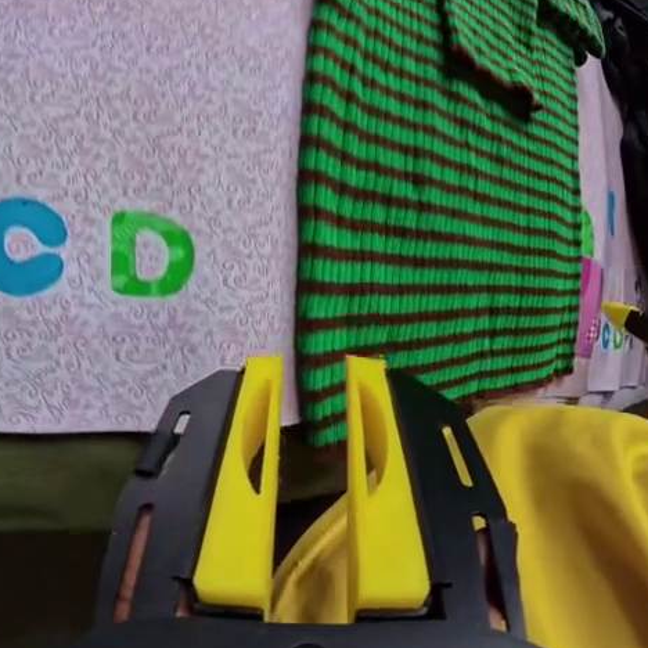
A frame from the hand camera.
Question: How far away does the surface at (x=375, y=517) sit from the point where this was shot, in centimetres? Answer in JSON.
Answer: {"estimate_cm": 7.1}

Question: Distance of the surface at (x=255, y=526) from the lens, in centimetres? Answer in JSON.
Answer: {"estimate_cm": 6.8}

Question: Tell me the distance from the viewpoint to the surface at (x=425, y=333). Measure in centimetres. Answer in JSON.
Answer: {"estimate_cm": 31.3}

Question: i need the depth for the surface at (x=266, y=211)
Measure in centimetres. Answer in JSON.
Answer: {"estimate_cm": 23.0}

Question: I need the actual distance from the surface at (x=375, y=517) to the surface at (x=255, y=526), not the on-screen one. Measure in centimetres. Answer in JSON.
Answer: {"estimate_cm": 2.4}

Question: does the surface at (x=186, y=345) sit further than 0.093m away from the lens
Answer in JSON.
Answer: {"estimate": true}

